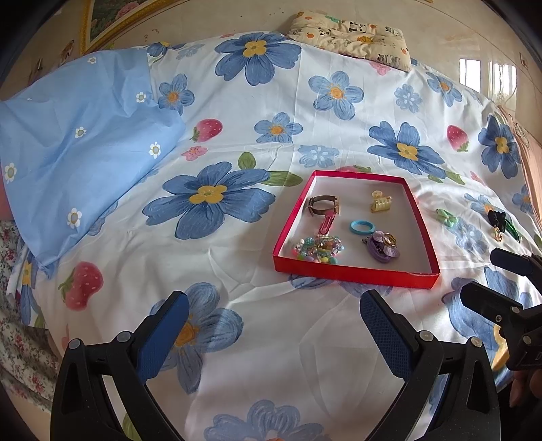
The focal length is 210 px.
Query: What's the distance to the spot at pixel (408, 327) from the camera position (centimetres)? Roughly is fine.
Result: Roughly 7 cm.
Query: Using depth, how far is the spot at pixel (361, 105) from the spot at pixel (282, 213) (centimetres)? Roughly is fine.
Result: Looks like 48 cm.
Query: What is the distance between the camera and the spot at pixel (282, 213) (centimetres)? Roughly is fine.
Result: Depth: 37 cm.
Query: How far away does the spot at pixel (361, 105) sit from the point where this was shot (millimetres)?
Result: The camera is 537 mm from the spot at pixel (361, 105).
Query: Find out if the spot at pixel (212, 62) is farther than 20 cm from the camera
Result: Yes
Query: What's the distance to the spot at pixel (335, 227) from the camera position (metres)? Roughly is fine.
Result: It's roughly 0.33 m from the lens.
